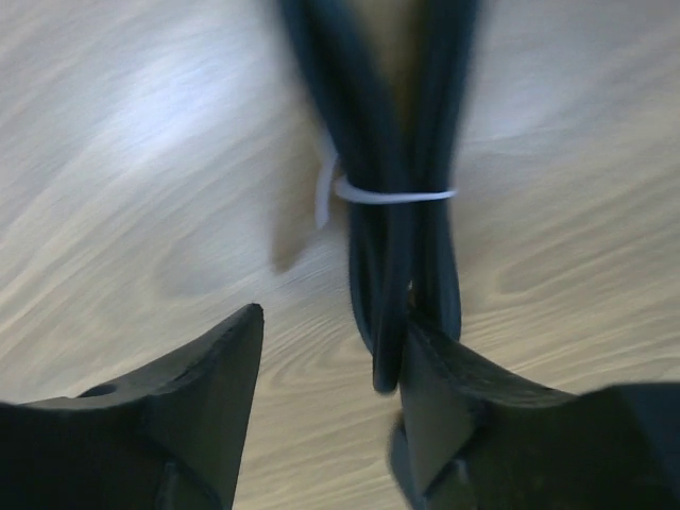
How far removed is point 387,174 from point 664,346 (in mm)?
153

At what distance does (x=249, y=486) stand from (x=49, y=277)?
0.164 meters

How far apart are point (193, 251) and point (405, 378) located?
3.60 inches

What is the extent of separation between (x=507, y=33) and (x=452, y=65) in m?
0.019

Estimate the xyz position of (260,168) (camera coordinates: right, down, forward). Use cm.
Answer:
(-2.8, -3.0, 14.3)

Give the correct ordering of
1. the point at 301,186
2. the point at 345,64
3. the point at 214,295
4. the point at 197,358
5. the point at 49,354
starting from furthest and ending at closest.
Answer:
the point at 49,354 > the point at 214,295 > the point at 301,186 > the point at 345,64 > the point at 197,358

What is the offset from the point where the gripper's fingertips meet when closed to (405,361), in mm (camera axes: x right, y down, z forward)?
(25, 14, -16)

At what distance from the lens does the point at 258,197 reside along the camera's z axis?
14.8cm

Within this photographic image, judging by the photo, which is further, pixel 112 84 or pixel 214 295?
pixel 214 295

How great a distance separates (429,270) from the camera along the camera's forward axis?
148 millimetres

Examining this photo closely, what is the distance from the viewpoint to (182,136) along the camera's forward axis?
137 millimetres

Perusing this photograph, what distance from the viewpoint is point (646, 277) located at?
0.164m

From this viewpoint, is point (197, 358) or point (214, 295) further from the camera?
point (214, 295)

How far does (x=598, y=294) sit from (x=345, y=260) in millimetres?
104

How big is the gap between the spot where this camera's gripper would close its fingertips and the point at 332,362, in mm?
51

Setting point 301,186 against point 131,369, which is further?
point 131,369

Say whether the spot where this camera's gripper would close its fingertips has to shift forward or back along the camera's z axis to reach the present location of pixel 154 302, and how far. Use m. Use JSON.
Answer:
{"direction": "forward", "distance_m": 0.025}

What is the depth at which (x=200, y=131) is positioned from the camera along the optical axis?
0.136 meters

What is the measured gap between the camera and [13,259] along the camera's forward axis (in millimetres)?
164

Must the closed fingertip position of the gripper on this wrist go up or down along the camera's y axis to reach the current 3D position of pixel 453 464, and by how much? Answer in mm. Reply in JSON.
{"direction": "down", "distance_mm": 19}

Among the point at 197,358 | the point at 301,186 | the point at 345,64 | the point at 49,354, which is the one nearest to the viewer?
the point at 197,358

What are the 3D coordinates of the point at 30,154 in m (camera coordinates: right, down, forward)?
(-0.106, -0.035, 0.141)

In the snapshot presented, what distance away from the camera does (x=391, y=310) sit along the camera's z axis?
14.4 cm

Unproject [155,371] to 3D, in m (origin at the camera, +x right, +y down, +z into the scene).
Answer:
(-0.039, 0.023, 0.087)

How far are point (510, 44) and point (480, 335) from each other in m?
0.114

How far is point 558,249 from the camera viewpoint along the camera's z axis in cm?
15.8

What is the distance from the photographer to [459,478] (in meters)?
0.074
